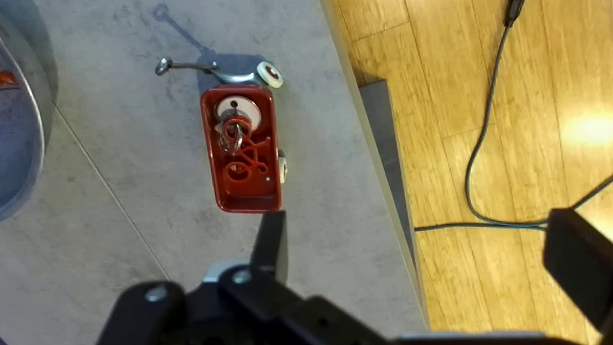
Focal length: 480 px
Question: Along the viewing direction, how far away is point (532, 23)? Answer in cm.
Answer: Roughly 107.4 cm

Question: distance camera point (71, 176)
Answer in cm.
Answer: Roughly 41.5 cm

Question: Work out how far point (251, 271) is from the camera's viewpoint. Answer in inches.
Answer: Roughly 4.7 in

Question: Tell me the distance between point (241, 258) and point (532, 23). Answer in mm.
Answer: Roughly 949 mm

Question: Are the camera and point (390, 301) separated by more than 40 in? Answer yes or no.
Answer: No

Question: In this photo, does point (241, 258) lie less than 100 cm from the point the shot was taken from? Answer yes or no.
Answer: Yes

